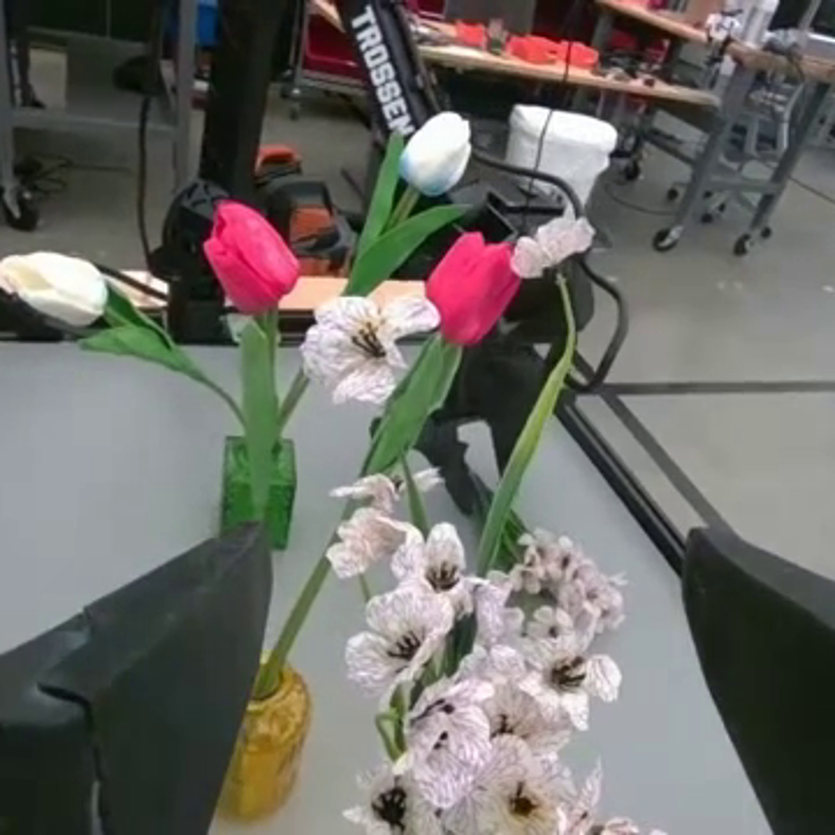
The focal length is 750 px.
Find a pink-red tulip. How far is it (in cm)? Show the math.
Pixel: (247, 251)
Edge pixels: (214, 226), (282, 295)
Size in the image = sqrt((282 - 214)^2 + (295 - 226)^2) = 97 px
Actual size ≈ 4.1 cm
Depth = focal length * actual size / size in the image = 750 * 4.1 / 97 = 31.7 cm
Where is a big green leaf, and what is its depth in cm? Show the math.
Pixel: (379, 258)
Edge pixels: (346, 288), (445, 204)
Size in the image = sqrt((445 - 346)^2 + (288 - 204)^2) = 130 px
Actual size ≈ 8.6 cm
Depth = focal length * actual size / size in the image = 750 * 8.6 / 130 = 49.6 cm
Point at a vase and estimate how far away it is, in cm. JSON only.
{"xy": [277, 717], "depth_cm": 38.5}
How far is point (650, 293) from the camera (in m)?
3.297
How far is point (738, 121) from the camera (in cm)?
370.0
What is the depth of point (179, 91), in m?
2.677
